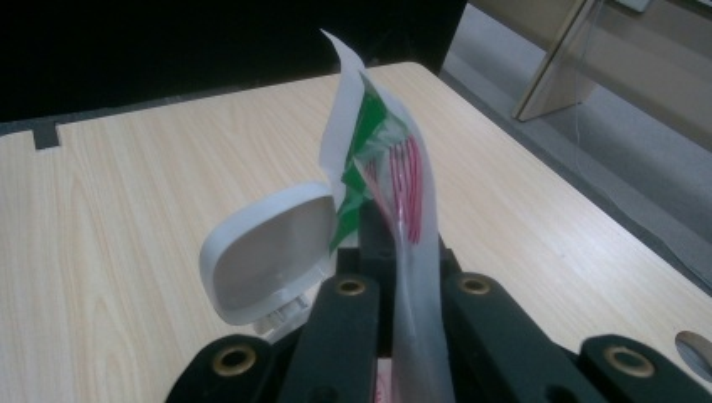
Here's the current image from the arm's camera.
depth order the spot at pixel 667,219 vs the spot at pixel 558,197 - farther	the spot at pixel 667,219
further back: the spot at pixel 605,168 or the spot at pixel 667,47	the spot at pixel 605,168
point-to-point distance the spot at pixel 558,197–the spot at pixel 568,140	1.58 m
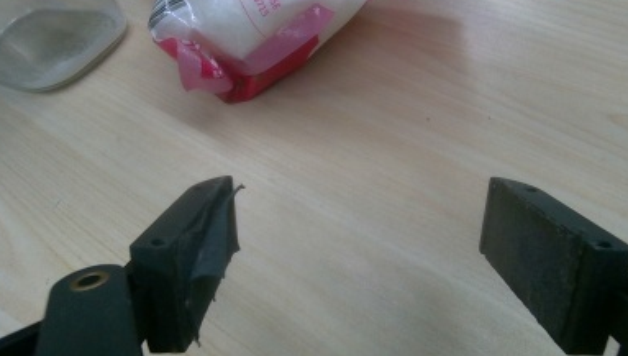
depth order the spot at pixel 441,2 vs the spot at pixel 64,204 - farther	the spot at pixel 441,2
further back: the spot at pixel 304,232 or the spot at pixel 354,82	the spot at pixel 354,82
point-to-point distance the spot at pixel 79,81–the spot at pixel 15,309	0.12 m
